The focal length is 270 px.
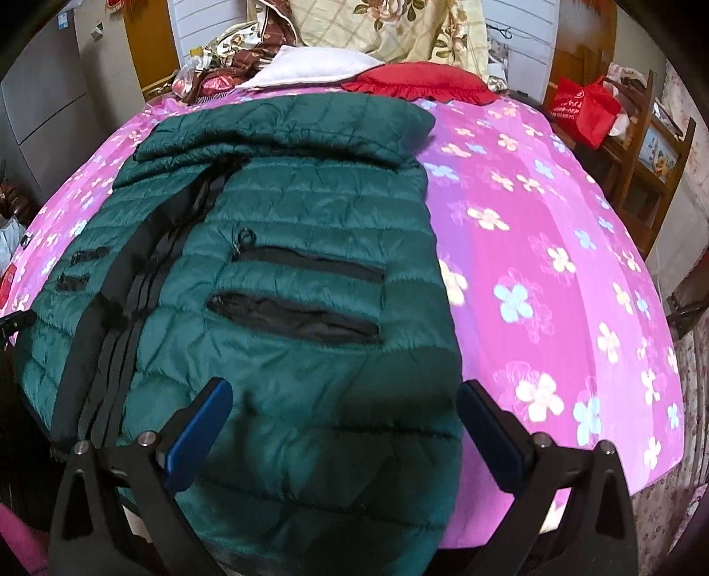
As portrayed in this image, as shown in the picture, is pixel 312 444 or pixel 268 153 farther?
pixel 268 153

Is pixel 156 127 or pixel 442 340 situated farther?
pixel 156 127

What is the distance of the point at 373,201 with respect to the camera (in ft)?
0.705

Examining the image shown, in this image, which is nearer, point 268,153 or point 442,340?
point 442,340

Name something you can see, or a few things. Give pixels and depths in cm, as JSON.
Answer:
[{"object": "red pillow", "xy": [417, 83], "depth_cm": 46.5}]

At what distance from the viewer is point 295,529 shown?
8.8 centimetres

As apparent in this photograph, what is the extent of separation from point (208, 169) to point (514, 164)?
0.432 metres

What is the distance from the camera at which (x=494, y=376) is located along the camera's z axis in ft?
0.518

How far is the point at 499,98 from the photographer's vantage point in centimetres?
49.5

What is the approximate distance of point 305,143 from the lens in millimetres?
247

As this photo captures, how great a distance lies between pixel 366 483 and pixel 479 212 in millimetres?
265

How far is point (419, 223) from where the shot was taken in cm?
19.9

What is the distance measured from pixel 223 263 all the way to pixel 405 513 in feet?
0.614

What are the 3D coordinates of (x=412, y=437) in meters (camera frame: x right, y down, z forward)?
(0.031, 0.060, 0.108)

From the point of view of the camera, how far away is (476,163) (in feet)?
1.019

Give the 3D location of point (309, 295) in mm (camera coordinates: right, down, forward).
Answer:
(-19, -5, 162)

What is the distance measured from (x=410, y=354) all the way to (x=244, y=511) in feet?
0.380

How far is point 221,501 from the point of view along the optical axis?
0.312ft
